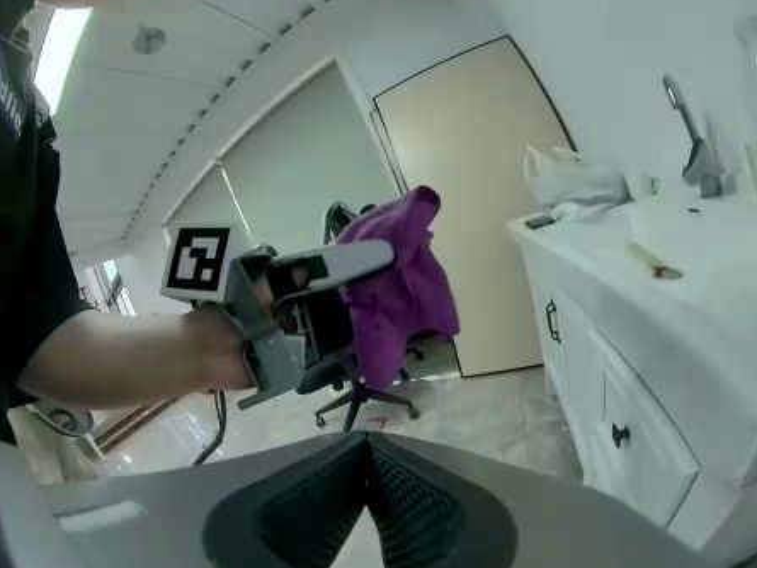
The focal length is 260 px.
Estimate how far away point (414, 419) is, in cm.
128.7
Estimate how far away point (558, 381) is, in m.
0.785
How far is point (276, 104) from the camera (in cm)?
199.0
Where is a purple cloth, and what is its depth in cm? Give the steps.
Pixel: (404, 301)
Opposite edges: (344, 297), (447, 281)
Size in pixels = sqrt((447 - 344)^2 + (297 - 281)^2) = 104 px
Actual size ≈ 9.1 cm
Distance = focal length * actual size / size in pixels = 260 * 9.1 / 104 = 22.8 cm
